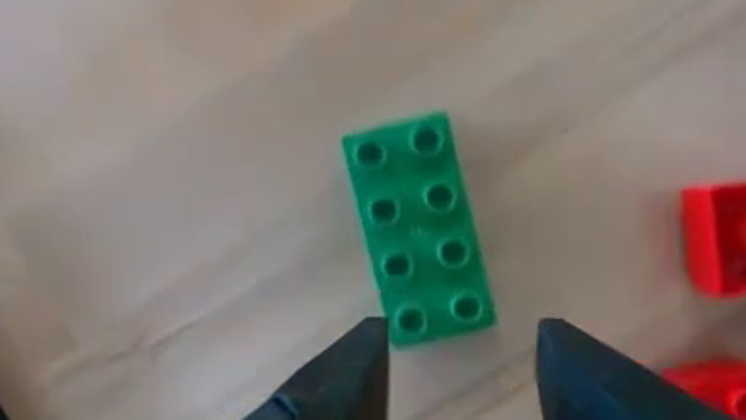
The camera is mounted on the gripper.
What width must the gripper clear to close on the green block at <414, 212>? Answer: Roughly 0.030 meters.
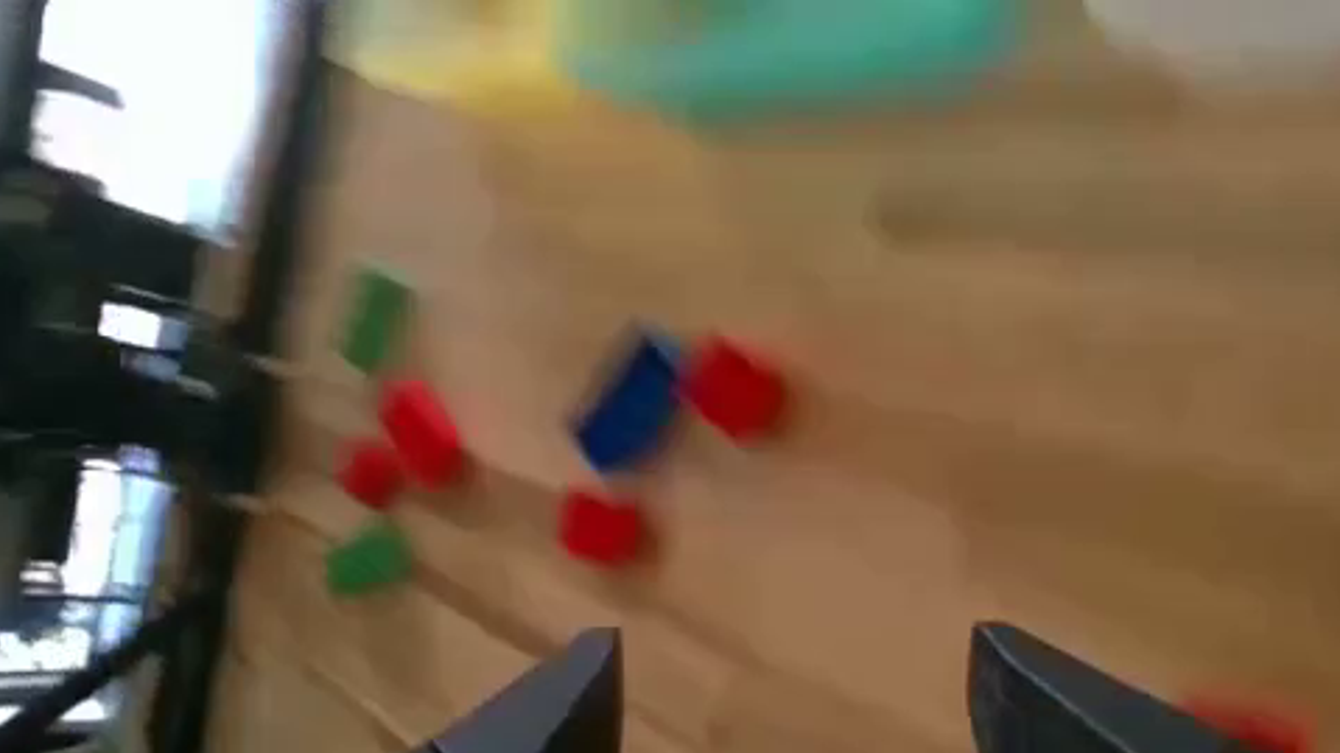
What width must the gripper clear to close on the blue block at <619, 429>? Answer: Roughly 0.035 meters.
